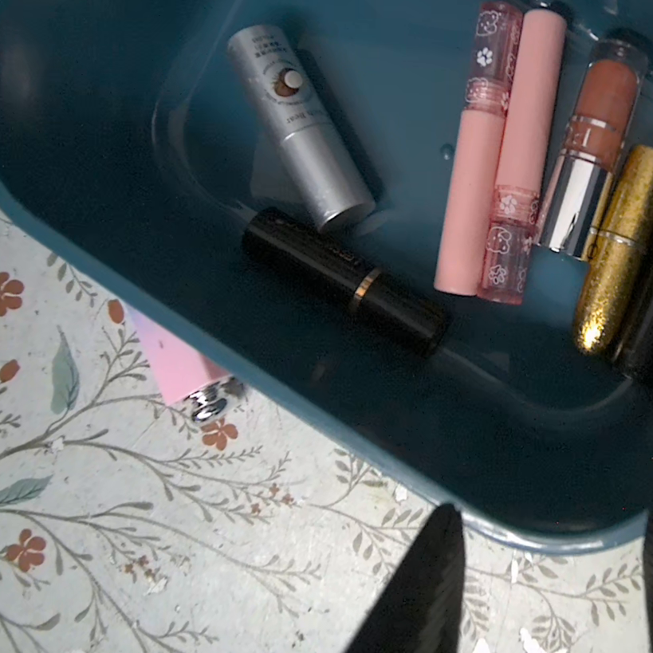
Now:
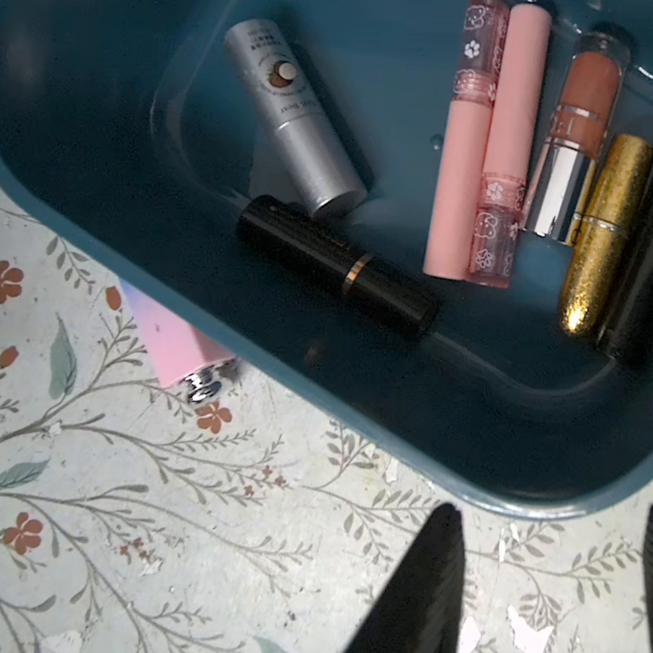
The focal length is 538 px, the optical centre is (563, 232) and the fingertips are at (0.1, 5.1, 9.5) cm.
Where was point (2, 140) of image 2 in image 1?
out of view
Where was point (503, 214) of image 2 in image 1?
[517, 228]
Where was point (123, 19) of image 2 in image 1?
[124, 25]
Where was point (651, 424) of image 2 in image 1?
out of view
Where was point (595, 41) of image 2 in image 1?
[612, 49]
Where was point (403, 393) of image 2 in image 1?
[413, 415]
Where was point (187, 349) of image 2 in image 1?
[190, 366]
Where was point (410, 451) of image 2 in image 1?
[419, 480]
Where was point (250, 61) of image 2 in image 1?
[255, 69]
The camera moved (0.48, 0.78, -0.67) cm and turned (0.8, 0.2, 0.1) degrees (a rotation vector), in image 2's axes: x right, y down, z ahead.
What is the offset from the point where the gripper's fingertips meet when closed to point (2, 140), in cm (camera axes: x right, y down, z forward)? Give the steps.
Match in image 1: out of view, so can't triangulate
Depth by eye ≈ 16.5 cm
Right of the camera ≈ -17.2 cm
Down from the camera ≈ -2.6 cm
Offset = (right, down, depth) - fingertips = (-17.2, -2.6, 16.5) - (0.1, 5.1, 9.5) = (-17.3, -7.7, 7.0) cm
Between the fingers? no
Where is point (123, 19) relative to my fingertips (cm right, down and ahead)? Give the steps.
Match in image 1: (124, 25)
Lens distortion: small
With the camera's turn undone = (124, 25) rotated by (-0.8, -0.2, -0.1) degrees = (123, 34)
Shift in y = 34 - 19 = 15 px
Pixels from centre = 34 - 232 = -198 px
Depth = (focal length * move down - pixels from centre * move ahead) / shift = (538 * 0.78 - (-198) * (-0.67)) / 15 = (419.64 - 132.66) / 15 = 286.98 / 15 = 19.1 cm
Right of the camera ≈ -15.6 cm
Down from the camera ≈ -7.1 cm
Offset = (right, down, depth) - fingertips = (-15.6, -7.1, 19.1) - (0.1, 5.1, 9.5) = (-15.7, -12.2, 9.6) cm
Between the fingers? no
